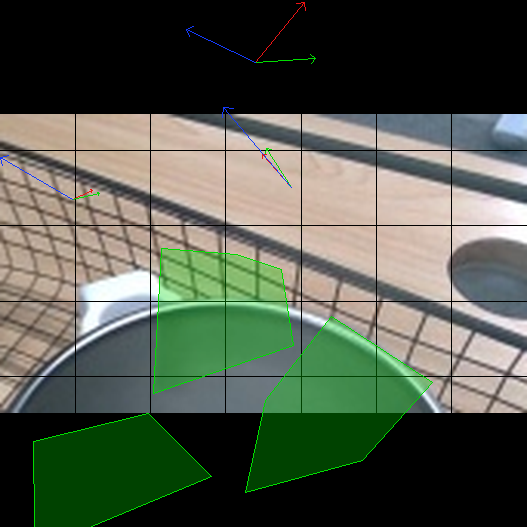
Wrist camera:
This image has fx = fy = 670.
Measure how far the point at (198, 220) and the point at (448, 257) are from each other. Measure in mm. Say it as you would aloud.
One hundred forty-eight millimetres.
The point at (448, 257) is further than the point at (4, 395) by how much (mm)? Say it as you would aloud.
Seventy-six millimetres.
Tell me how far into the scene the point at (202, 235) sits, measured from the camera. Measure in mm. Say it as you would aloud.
Three hundred twenty-one millimetres.
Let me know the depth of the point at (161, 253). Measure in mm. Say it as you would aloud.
Three hundred nine millimetres.
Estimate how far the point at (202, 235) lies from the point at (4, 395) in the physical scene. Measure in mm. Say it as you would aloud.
One hundred twenty-two millimetres.
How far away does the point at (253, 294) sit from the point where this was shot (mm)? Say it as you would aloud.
Two hundred ninety-three millimetres.
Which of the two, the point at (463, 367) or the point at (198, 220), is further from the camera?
The point at (463, 367).
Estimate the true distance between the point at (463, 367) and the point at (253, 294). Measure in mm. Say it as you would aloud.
Eighty-nine millimetres.
